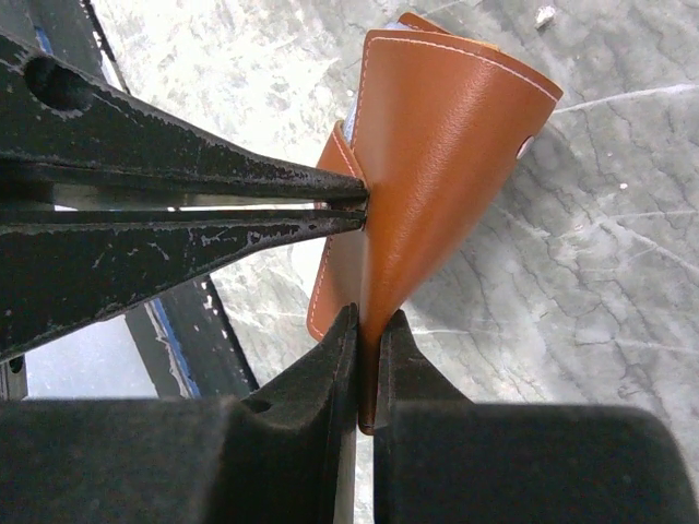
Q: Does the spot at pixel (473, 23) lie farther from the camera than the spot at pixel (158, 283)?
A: yep
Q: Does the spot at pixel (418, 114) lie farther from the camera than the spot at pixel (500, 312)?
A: nope
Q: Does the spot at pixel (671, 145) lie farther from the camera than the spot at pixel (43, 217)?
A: yep
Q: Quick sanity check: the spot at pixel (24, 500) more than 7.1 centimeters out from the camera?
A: nope
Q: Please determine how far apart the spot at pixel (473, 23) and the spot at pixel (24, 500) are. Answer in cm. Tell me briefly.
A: Straight line: 16.4 centimeters.
